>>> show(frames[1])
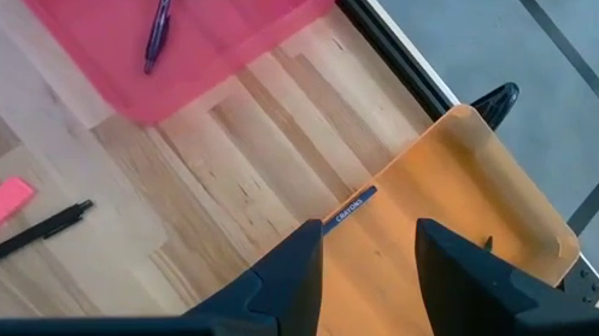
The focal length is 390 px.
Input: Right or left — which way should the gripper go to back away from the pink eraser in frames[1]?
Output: Right.
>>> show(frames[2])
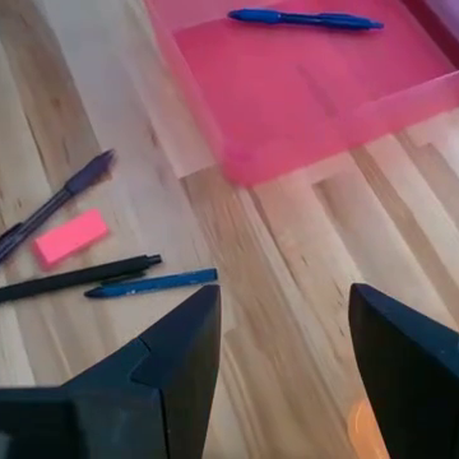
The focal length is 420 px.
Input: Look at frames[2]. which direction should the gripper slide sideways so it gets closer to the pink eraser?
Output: Left.
